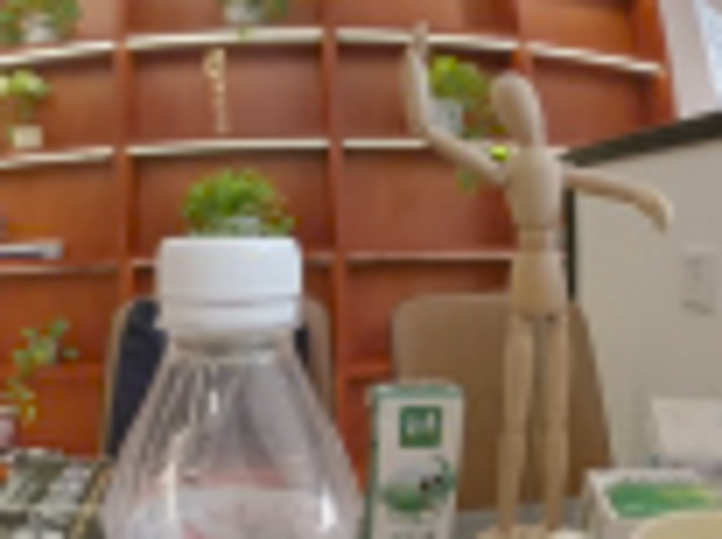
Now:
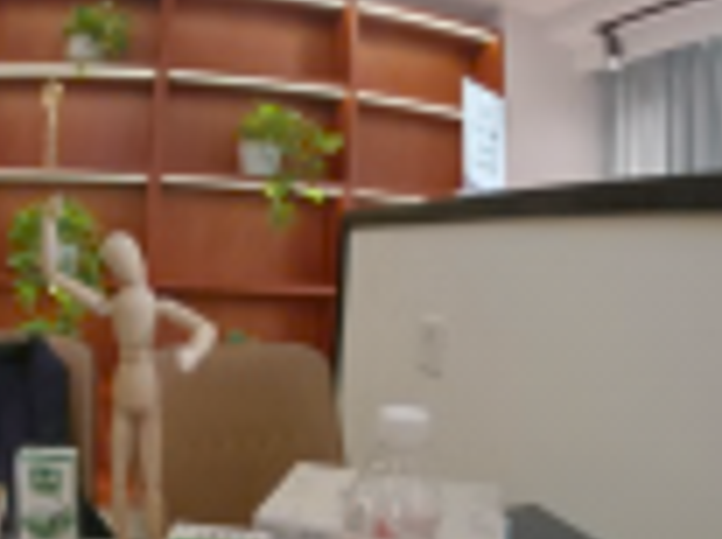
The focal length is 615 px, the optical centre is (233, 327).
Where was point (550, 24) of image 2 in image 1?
out of view
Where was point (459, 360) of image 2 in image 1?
out of view
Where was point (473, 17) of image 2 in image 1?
out of view
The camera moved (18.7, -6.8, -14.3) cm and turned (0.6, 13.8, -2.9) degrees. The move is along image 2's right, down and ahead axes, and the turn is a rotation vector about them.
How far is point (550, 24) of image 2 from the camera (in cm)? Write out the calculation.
In image 1: out of view, so can't triangulate
Depth by eye ~ 253.2 cm
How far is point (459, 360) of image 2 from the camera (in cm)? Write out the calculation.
In image 1: out of view, so can't triangulate
Depth by eye ~ 96.9 cm
